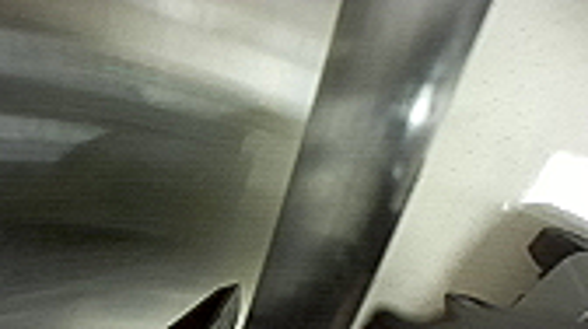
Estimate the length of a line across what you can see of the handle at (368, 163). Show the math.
Actual span ≈ 3.6 cm
Opposite edges: (305, 137), (412, 182)
Span in the image = √((412 − 305)² + (182 − 137)²) = 116 px
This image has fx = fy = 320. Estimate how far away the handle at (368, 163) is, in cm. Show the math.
Depth = focal length × actual span / span in the image = 320 × 3.6 / 116 = 9.9 cm
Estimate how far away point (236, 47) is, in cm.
14.5
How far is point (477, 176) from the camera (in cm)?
71.0
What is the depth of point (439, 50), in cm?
8.5
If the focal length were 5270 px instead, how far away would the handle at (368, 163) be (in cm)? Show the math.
Depth = focal length × actual span / span in the image = 5270 × 3.6 / 116 = 163.6 cm
